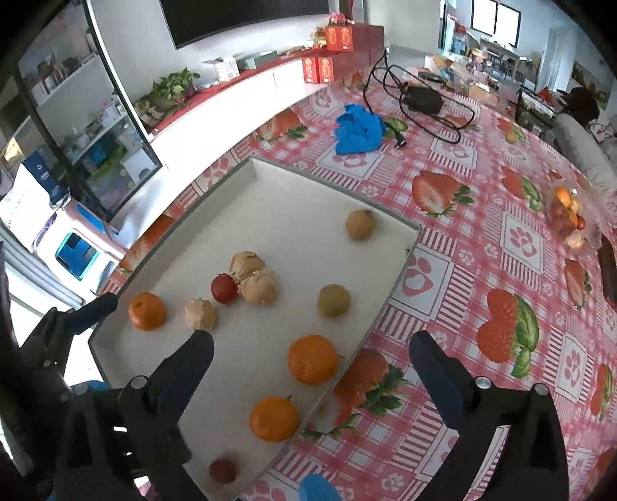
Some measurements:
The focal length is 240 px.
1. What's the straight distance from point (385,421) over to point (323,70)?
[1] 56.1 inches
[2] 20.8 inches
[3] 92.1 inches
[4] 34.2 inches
[3] 92.1 inches
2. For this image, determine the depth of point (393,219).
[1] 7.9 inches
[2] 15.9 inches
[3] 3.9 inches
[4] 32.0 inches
[1] 7.9 inches
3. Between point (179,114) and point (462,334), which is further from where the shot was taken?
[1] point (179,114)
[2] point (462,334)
[1] point (179,114)
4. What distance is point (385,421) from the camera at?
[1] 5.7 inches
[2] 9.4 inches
[1] 5.7 inches
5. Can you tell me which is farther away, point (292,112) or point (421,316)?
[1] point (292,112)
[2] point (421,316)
[1] point (292,112)
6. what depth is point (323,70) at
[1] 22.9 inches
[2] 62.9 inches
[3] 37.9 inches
[2] 62.9 inches
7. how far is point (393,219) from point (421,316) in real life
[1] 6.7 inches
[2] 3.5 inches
[2] 3.5 inches
